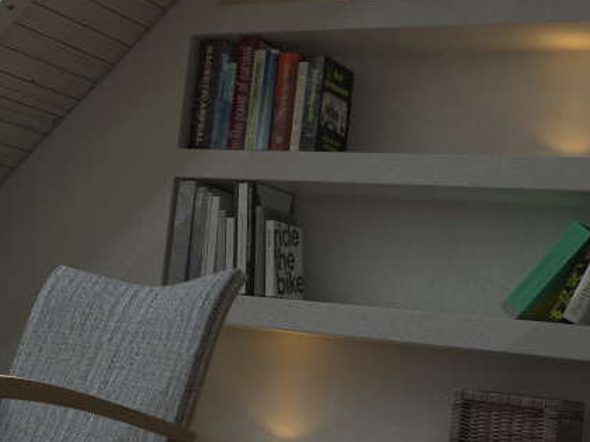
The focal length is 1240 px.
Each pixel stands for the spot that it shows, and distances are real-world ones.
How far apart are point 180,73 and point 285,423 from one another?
0.84 meters

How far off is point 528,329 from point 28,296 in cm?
124

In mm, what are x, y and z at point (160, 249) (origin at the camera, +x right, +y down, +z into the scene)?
(-305, 64, 2799)

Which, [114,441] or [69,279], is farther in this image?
[69,279]

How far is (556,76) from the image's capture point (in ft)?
8.66

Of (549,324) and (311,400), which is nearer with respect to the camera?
(549,324)

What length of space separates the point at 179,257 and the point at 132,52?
0.51m

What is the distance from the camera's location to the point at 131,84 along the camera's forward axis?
2.90 m

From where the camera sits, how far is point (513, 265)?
2.62 meters

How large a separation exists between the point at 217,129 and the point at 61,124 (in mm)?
430

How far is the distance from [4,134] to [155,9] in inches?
18.1

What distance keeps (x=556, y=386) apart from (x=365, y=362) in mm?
432

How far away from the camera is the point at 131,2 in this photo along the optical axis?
2783 mm

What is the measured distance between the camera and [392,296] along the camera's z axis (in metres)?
2.74

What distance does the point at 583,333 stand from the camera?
7.64 feet

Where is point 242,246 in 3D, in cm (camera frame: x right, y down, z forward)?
(-12, 6, 272)

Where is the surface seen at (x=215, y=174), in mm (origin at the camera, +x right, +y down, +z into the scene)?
(-178, -103, 2760)

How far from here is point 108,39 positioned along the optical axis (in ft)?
9.33

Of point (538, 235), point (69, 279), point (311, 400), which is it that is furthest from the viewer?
point (311, 400)

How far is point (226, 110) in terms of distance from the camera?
280cm

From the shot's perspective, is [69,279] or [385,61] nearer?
[69,279]

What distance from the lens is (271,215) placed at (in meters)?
2.74

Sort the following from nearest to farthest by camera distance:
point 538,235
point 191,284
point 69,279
point 191,284 < point 69,279 < point 538,235
